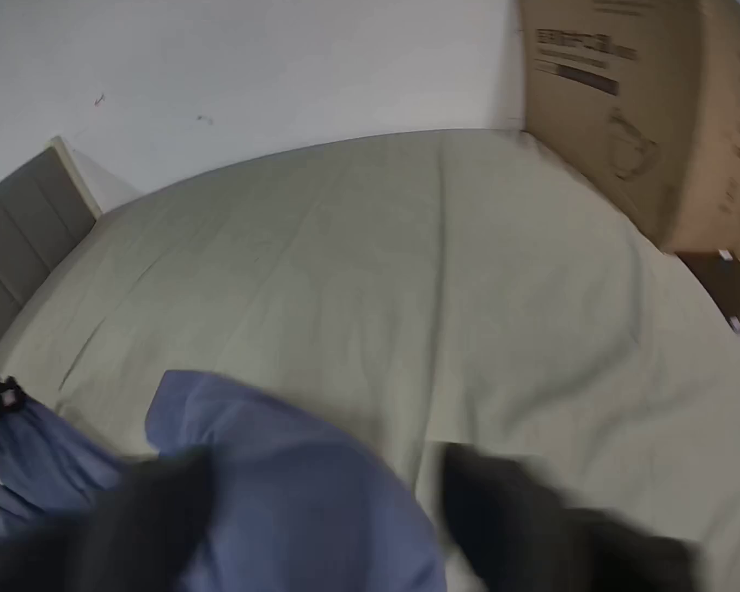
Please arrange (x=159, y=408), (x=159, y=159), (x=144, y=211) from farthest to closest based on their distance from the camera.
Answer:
(x=159, y=159), (x=144, y=211), (x=159, y=408)

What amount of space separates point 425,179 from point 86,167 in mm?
1145

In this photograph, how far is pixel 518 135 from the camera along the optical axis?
71.9 centimetres

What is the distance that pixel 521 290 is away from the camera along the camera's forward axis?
321 millimetres

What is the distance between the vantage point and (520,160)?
1.930 feet

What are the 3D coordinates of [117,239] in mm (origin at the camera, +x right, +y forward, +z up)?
(-634, 601, 159)

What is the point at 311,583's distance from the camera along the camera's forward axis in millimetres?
129

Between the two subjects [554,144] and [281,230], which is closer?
[281,230]

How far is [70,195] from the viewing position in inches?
27.16

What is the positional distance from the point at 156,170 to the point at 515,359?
109.1cm

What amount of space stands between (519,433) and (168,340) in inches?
15.21

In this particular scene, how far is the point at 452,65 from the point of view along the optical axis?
2.199 feet

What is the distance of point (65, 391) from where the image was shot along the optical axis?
0.887 ft

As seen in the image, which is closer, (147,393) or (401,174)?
(147,393)

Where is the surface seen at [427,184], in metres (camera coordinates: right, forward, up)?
(0.105, 0.524, 0.196)

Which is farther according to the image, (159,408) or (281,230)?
(281,230)

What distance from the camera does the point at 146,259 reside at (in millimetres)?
483

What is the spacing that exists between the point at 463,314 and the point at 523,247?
15.0 centimetres

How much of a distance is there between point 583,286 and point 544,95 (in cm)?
61.4

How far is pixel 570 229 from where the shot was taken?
39.8 centimetres

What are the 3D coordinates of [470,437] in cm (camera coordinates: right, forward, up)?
(8.0, 21.5, -10.6)

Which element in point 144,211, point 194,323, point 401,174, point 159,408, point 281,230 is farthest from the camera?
point 144,211

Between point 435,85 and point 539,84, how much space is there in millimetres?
281
